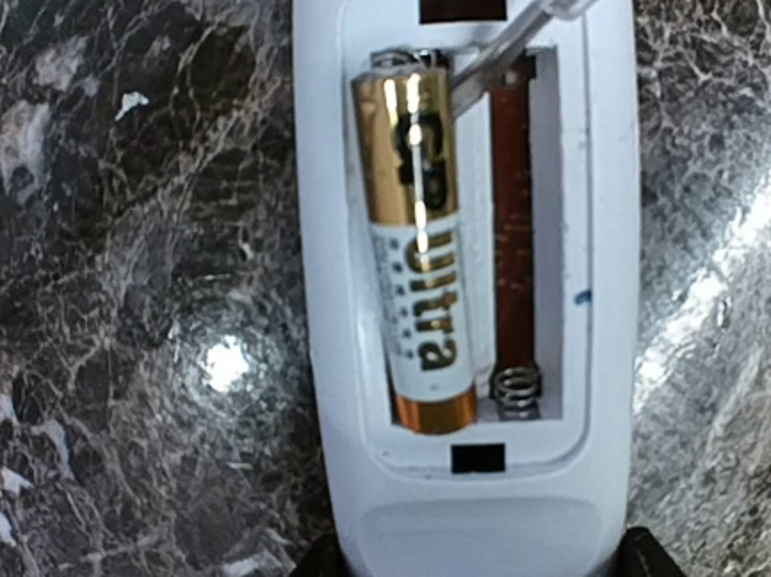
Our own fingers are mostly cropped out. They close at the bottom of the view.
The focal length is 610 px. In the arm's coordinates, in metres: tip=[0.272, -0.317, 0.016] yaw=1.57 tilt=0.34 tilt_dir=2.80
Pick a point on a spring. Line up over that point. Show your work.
Spring: at (515, 387)
Spot straight below the gripper: (485, 561)
Offset right in the picture ≈ 0.002 m
Offset up in the picture ≈ 0.036 m
Picture right, in the arm's axes = (cos(yaw), sin(yaw)) = (cos(1.57), sin(1.57)) = (0.001, 1.000)
Picture up, in the arm's axes = (-sin(yaw), cos(yaw)) = (-1.000, 0.001)
Move = offset right × picture right + offset up × picture up = 0.002 × (0.001, 1.000) + 0.036 × (-1.000, 0.001) = (-0.036, 0.002) m
Goal = tip + move = (0.272, -0.317) + (-0.036, 0.002) = (0.236, -0.315) m
Length of the move = √((-0.036)² + 0.002²) = 0.036 m
Lined up to begin with (within 0.02 m)? 0.036 ≥ 0.02, so no
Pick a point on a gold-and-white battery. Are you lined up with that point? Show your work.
Gold-and-white battery: at (405, 118)
Spot straight below the gripper: (485, 561)
Offset right in the picture ≈ -0.011 m
Offset up in the picture ≈ 0.069 m
Picture right, in the arm's axes = (cos(yaw), sin(yaw)) = (cos(1.57), sin(1.57)) = (0.001, 1.000)
Picture up, in the arm's axes = (-sin(yaw), cos(yaw)) = (-1.000, 0.001)
Move = offset right × picture right + offset up × picture up = -0.011 × (0.001, 1.000) + 0.069 × (-1.000, 0.001) = (-0.069, -0.011) m
Goal = tip + move = (0.272, -0.317) + (-0.069, -0.011) = (0.203, -0.328) m
Length of the move = √((-0.069)² + (-0.011)²) = 0.070 m
Lined up (within 0.02 m)? 0.070 ≥ 0.02, so no
